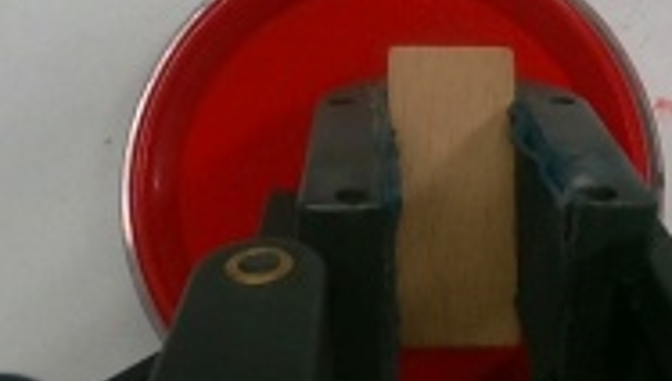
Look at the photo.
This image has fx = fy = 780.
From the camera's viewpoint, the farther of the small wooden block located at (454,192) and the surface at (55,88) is the surface at (55,88).
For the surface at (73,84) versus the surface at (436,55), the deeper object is the surface at (73,84).
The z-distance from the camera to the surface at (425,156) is 10 centimeters.
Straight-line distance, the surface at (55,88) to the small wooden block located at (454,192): 8 centimeters.
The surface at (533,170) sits 9 centimeters from the camera.
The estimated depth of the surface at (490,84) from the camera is 10 centimeters.
